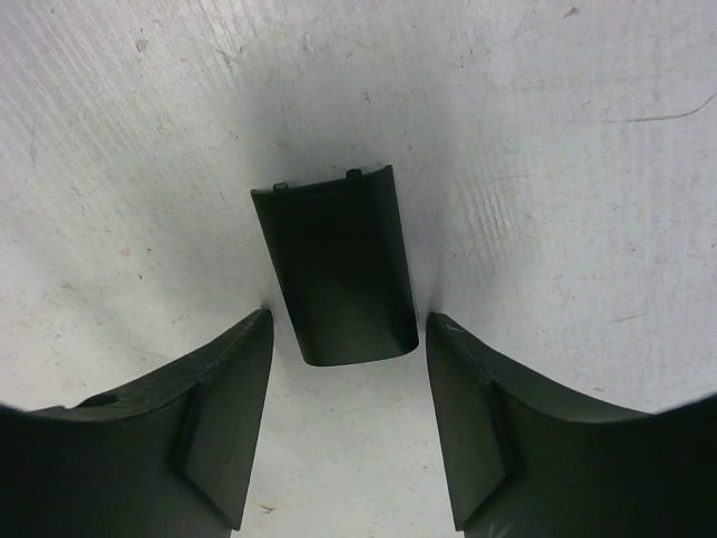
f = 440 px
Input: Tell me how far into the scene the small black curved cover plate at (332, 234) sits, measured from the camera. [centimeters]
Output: 12.3
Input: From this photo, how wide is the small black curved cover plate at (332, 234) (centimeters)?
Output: 3.8
